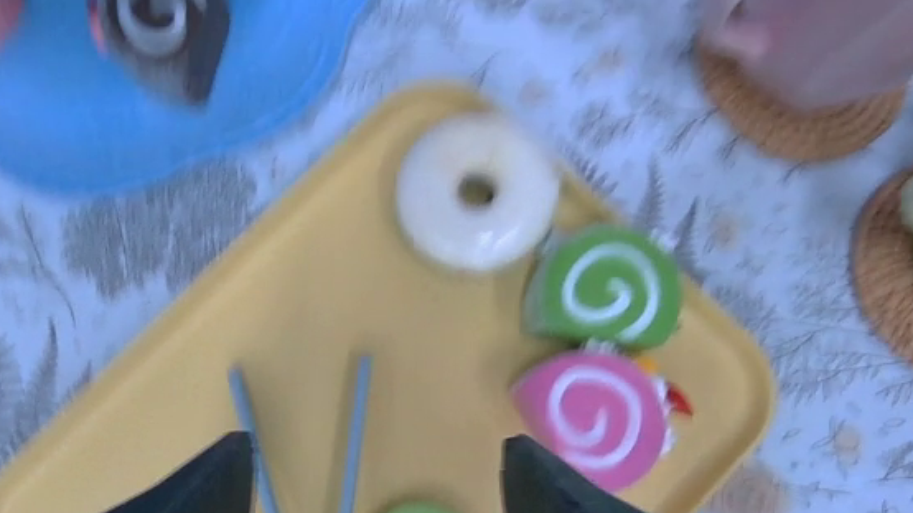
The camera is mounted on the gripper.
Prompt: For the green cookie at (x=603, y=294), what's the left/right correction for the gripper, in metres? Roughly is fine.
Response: 0.09 metres right

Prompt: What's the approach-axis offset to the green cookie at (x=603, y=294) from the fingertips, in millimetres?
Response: ~122 millimetres

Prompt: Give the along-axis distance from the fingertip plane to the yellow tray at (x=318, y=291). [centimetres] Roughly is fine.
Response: ~15 centimetres

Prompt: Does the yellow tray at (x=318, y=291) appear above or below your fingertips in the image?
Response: Above

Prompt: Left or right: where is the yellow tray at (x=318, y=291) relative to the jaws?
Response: Left

